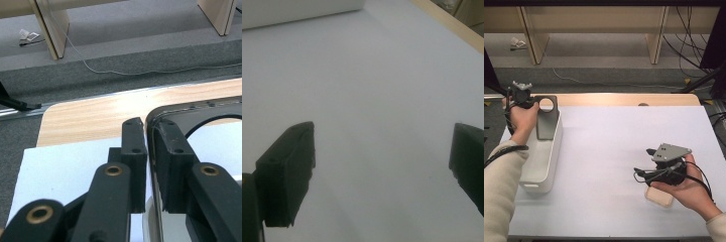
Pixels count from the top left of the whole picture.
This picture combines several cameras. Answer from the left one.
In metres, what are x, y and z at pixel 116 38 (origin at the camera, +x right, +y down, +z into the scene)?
(-0.033, -0.630, 1.681)

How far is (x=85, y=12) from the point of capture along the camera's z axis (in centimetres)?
205.0

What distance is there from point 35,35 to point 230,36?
1539 millimetres

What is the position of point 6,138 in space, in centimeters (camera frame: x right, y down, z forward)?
(-60.0, 9.3, 117.1)

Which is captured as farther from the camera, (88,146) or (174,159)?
(88,146)

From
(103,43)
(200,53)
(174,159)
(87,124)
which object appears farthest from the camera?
(103,43)

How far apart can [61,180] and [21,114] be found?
1122 millimetres

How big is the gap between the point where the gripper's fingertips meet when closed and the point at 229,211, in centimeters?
6.4

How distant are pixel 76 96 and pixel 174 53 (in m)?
0.720

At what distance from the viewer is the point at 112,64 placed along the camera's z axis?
1478mm

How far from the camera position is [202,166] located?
7.2cm

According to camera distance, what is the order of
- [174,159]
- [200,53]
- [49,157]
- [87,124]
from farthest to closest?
1. [200,53]
2. [87,124]
3. [49,157]
4. [174,159]

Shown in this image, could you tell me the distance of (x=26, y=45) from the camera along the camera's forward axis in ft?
5.861

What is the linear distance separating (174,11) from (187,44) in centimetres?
52.8

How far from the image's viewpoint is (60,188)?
0.238 m

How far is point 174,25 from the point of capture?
1691mm

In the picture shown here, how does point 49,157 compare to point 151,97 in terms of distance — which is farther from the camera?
point 151,97

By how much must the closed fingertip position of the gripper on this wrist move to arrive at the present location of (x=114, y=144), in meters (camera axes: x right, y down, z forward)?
(-0.022, 0.021, 0.155)

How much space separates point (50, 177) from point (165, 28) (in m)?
1.682

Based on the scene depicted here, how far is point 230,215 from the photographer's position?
0.051m

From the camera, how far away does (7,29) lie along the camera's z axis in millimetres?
2020

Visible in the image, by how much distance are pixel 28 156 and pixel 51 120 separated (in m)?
0.078

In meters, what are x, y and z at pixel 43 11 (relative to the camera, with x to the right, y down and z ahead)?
(-0.467, -0.664, 1.341)

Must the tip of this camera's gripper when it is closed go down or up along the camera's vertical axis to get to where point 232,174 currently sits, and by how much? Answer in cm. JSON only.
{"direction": "down", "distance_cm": 4.7}

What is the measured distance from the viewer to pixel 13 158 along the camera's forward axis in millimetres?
1079

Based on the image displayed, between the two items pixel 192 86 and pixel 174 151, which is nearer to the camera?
pixel 174 151

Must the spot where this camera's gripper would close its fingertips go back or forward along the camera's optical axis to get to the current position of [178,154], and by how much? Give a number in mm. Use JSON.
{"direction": "back", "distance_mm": 40}
